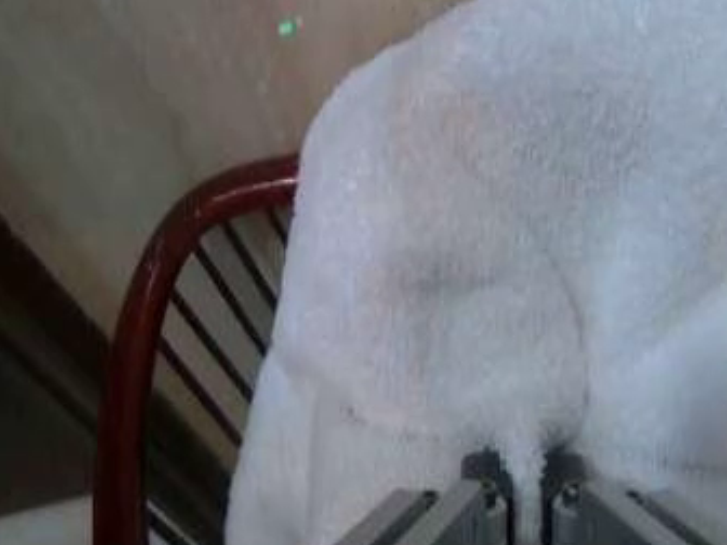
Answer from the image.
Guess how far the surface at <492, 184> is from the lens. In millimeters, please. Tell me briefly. The surface at <492, 184> sits about 186 mm away.
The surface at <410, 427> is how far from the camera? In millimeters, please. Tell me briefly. 195 mm or so.
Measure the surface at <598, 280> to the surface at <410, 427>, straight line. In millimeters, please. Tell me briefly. 59 mm
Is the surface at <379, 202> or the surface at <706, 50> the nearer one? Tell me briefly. Going with the surface at <706, 50>.
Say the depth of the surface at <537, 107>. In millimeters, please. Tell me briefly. Approximately 180 mm.
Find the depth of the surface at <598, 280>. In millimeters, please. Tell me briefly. It's roughly 182 mm from the lens.
